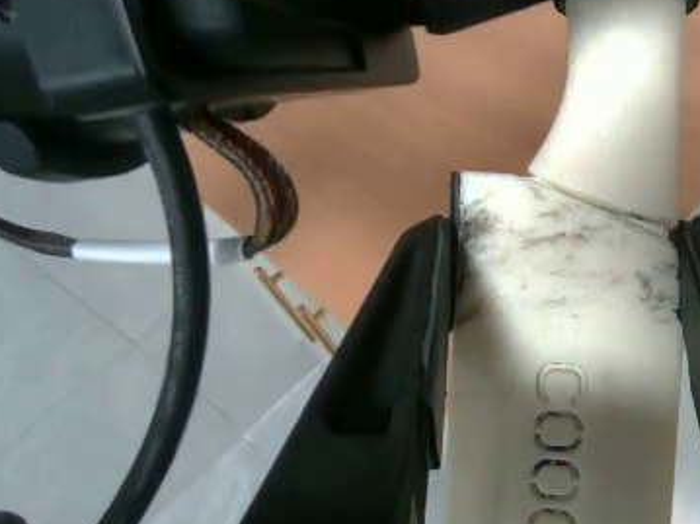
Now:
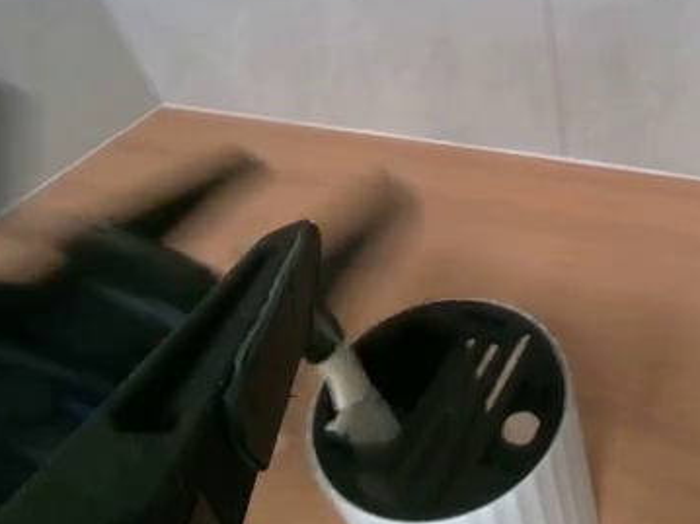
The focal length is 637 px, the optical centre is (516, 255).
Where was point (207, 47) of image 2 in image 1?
out of view
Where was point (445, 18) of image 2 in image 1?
out of view
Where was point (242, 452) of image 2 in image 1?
on the gripper
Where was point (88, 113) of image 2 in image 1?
out of view
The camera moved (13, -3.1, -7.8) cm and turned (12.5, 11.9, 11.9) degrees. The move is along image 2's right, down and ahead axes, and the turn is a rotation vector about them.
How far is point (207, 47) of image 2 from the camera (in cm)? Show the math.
Same point in image 1: out of view, so can't triangulate
Depth by eye ≈ 96.1 cm
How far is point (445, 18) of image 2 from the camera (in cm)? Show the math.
Same point in image 1: out of view, so can't triangulate
Depth by eye ≈ 74.1 cm
